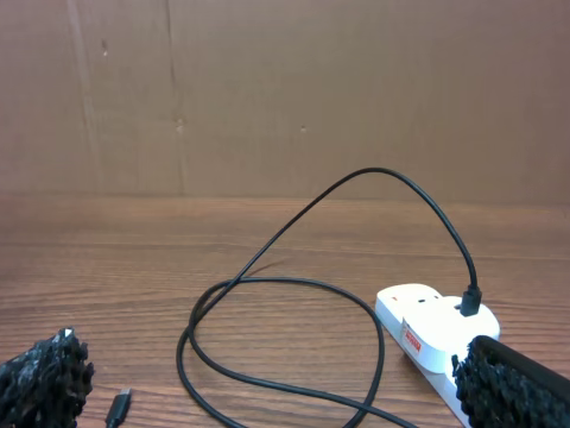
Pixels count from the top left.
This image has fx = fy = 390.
<question>If this photo were placed immediately to the right of another photo, would the white elongated power strip be closer to the join than to this photo's outer edge?</question>
<answer>no</answer>
<question>Suppose the black plug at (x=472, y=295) is slid to the right in the camera's view while the gripper stays still. Relative to the gripper, is the black plug moving away from it or toward it?</question>
<answer>away from it</answer>
<question>If this image were displayed normally, would the black plug show up on the left or right half?</question>
<answer>right</answer>
<question>If the gripper closed right now aiming at the white elongated power strip, on which side of the gripper, from the camera's view, would the white elongated power strip be left behind, right or left?</question>
<answer>right</answer>
